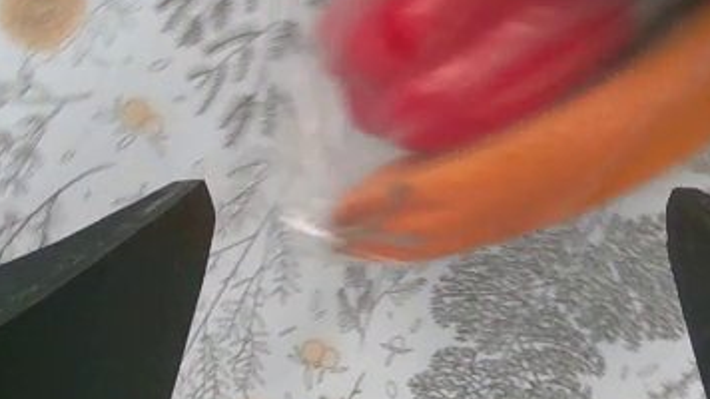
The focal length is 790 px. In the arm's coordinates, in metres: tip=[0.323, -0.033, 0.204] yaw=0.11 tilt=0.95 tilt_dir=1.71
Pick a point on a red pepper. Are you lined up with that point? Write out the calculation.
Red pepper: at (495, 0)
Going straight down, the gripper lands at: (446, 194)
Gap right in the picture ≈ 0.011 m
Gap up in the picture ≈ 0.048 m
Picture right, in the arm's axes = (cos(yaw), sin(yaw)) = (cos(0.11), sin(0.11)) = (0.994, 0.110)
Picture up, in the arm's axes = (-sin(yaw), cos(yaw)) = (-0.110, 0.994)
Move = gap right × picture right + gap up × picture up = 0.011 × (0.994, 0.110) + 0.048 × (-0.110, 0.994) = (0.006, 0.049) m
New position = tip + move = (0.323, -0.033) + (0.006, 0.049) = (0.329, 0.016) m
Length of the move = √(0.006² + 0.049²) = 0.049 m
Lined up (within 0.02 m)? 0.049 ≥ 0.02, so no
